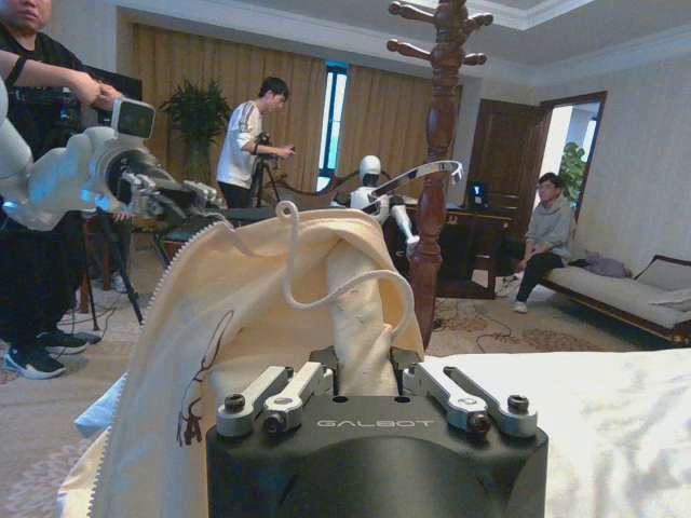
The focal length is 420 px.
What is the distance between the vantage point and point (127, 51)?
4230 millimetres

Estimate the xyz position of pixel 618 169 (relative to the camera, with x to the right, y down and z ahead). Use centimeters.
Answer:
(262.4, -87.2, 395.0)

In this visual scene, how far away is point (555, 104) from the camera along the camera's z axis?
472.2 centimetres

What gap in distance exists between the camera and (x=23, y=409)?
1.66 meters

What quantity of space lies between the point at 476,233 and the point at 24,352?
11.423 ft

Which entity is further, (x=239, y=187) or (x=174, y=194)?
(x=239, y=187)

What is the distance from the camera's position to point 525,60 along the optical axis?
470.6cm

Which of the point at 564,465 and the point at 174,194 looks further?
the point at 564,465

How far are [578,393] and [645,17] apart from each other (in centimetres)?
375.7

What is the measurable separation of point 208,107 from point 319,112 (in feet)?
4.43

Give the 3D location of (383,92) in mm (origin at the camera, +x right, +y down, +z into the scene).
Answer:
(540, -2108, 5219)

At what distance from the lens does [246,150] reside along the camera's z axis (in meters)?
3.08

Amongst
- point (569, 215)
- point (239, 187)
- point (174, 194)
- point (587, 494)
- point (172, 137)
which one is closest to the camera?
point (174, 194)

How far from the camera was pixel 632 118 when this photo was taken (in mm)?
3842

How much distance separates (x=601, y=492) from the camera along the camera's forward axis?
619mm

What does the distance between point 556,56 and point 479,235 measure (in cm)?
220.9

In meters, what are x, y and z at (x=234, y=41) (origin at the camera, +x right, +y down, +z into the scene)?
(-1.100, -2.305, 4.377)

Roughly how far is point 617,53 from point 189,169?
177.60 inches

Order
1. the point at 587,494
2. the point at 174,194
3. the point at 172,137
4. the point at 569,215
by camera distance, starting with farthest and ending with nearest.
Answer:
the point at 172,137 → the point at 569,215 → the point at 587,494 → the point at 174,194

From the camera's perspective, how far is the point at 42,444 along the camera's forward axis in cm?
150.1

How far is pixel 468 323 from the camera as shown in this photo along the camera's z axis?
10.594 feet

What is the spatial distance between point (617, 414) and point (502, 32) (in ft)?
13.36
